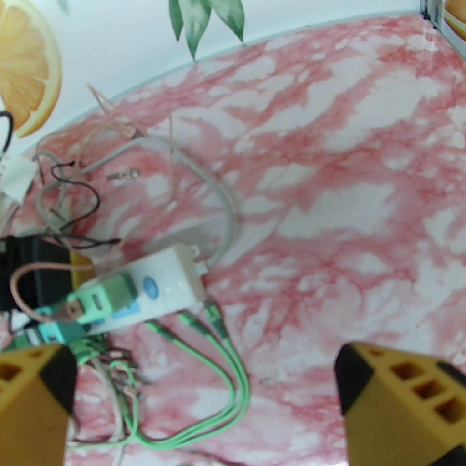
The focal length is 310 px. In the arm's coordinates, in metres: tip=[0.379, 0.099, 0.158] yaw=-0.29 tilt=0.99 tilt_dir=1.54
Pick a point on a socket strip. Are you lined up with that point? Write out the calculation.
Socket strip: pixel (174, 277)
Where the gripper would land if it went straight down: (282, 362)
Error right in the image ~ -0.080 m
Error up in the image ~ 0.074 m
Image right, in the arm's axes = (cos(yaw), sin(yaw)) = (cos(-0.29), sin(-0.29)) = (0.958, -0.286)
Image up, in the arm's axes = (-sin(yaw), cos(yaw)) = (0.286, 0.958)
Move = error right * image right + error up * image up = -0.080 * (0.958, -0.286) + 0.074 * (0.286, 0.958) = (-0.055, 0.094) m
Goal = tip + move = (0.379, 0.099) + (-0.055, 0.094) = (0.324, 0.193) m
Distance to move = sqrt((-0.055)**2 + 0.094**2) = 0.109 m
Lined up (within 0.02 m)? 0.109 >= 0.02, so no
